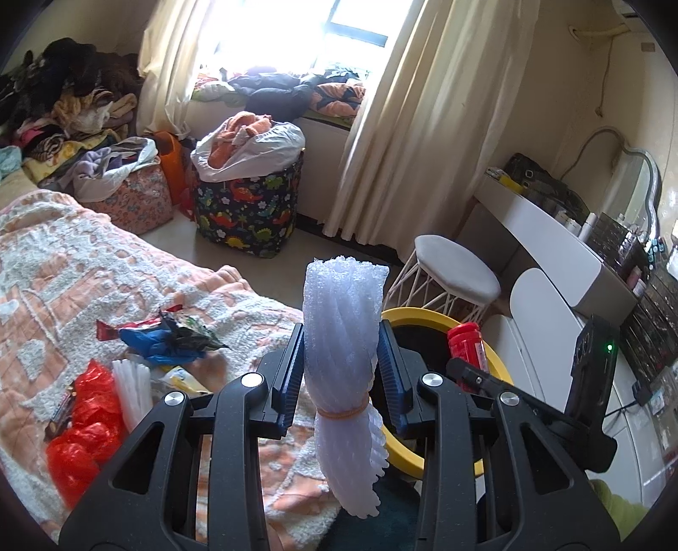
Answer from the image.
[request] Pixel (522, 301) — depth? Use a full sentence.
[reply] The image puts pixel (522, 301) at a depth of 63.8 cm.
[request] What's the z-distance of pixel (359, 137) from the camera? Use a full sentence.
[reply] The distance between the lens and pixel (359, 137) is 104.4 cm.
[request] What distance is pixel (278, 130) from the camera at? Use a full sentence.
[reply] From the lens, pixel (278, 130) is about 95.9 cm away.
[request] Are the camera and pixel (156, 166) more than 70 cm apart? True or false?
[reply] True.
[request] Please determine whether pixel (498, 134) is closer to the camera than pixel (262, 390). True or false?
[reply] False.
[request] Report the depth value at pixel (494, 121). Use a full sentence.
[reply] The z-distance from the camera to pixel (494, 121) is 91.4 cm.
